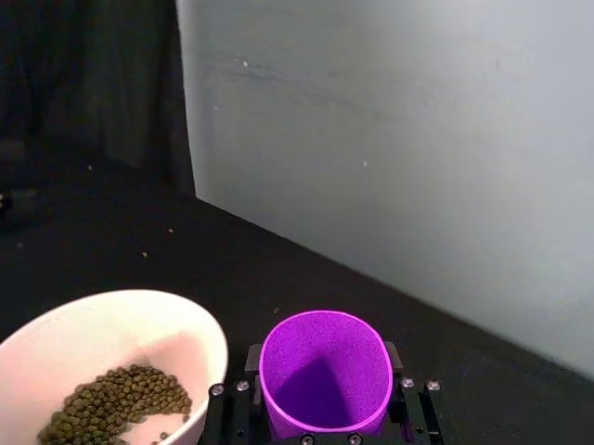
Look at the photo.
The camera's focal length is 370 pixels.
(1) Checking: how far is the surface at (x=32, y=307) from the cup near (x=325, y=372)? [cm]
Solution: about 35.0 centimetres
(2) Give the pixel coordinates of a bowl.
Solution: (x=199, y=329)
